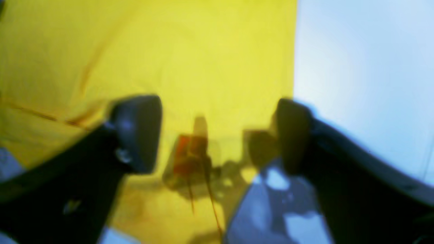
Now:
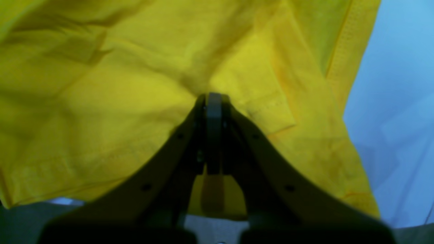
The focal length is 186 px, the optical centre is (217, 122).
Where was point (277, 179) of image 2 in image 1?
on the gripper
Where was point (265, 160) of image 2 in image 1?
on the gripper
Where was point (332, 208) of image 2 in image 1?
on the gripper
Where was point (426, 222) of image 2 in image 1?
out of view
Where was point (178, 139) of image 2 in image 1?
on the gripper
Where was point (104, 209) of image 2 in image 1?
on the gripper
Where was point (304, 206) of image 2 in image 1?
on the gripper
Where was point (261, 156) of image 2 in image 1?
on the gripper
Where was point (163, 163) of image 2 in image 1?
on the gripper
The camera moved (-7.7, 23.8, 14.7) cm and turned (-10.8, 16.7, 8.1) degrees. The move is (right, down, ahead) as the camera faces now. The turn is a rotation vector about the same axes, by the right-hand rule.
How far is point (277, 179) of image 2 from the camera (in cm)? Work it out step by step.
In image 1: it moves with the camera, so can't triangulate
Depth by eye: about 6.0 cm
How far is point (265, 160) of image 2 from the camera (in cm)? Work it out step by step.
In image 1: it moves with the camera, so can't triangulate
Depth by eye: about 6.9 cm
